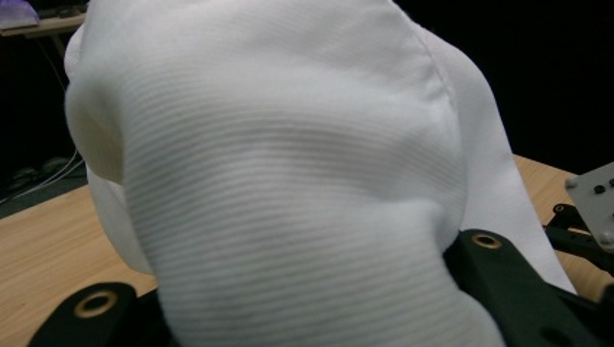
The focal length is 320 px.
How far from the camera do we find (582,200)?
181 millimetres

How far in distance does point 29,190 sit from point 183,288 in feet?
6.460

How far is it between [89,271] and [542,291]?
371mm

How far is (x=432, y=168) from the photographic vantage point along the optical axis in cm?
6.9

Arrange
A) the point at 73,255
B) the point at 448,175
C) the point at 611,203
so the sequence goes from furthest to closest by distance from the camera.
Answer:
the point at 73,255
the point at 611,203
the point at 448,175

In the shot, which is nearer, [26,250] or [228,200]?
[228,200]

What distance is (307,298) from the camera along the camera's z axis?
0.165 feet

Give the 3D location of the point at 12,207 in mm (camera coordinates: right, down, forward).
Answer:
(-1339, 153, 1417)

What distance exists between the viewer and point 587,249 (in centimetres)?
22.0

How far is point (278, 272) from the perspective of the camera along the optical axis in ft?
0.167

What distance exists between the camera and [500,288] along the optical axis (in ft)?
0.207

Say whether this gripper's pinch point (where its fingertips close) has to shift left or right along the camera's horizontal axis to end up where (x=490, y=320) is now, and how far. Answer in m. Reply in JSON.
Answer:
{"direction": "right", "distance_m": 0.024}

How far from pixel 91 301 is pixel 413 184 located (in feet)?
0.234

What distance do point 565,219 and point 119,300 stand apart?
0.310 metres

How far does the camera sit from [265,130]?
0.055 m

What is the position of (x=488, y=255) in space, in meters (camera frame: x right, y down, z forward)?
(0.043, 0.019, 0.074)

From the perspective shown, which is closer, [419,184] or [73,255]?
[419,184]

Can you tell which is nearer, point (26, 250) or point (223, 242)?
point (223, 242)

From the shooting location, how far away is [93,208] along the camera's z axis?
39.3 cm

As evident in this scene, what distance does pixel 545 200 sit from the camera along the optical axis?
13.53 inches

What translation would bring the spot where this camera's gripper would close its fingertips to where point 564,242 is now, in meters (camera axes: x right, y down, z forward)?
(0.182, 0.044, 0.119)

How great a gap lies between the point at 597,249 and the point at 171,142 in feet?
0.919

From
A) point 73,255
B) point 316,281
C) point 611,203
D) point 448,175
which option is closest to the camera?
point 316,281

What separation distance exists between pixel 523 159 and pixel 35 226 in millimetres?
613

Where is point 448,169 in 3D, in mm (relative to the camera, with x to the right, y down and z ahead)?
(32, -1, 72)

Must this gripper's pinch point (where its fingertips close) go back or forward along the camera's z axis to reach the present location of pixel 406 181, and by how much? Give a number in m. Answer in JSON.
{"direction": "back", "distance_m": 0.049}

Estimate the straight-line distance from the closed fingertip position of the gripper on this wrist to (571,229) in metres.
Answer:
0.250
